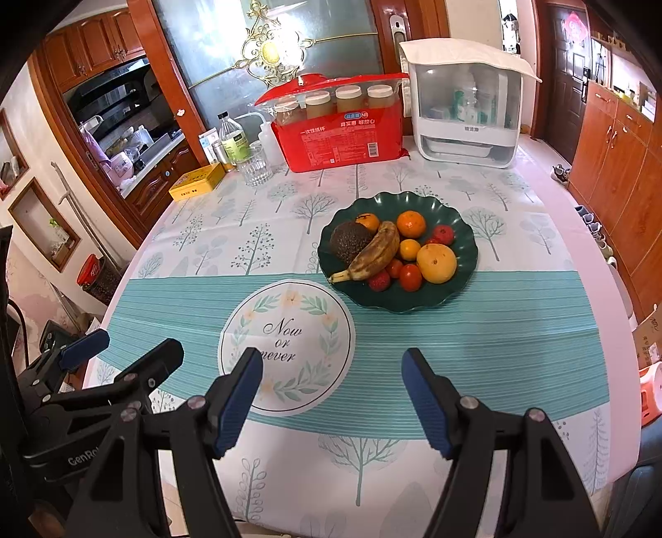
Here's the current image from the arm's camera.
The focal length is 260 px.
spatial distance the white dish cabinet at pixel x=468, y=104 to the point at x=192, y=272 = 68.2 cm
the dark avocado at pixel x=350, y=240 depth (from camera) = 34.1 cm
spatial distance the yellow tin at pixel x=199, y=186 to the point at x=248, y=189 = 19.2 cm
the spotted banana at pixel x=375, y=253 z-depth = 30.2 cm
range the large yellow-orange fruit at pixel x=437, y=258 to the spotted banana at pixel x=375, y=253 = 8.0 cm
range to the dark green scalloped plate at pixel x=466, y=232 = 34.6 cm
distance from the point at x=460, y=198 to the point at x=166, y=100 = 92.5 cm
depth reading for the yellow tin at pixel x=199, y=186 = 64.4 cm
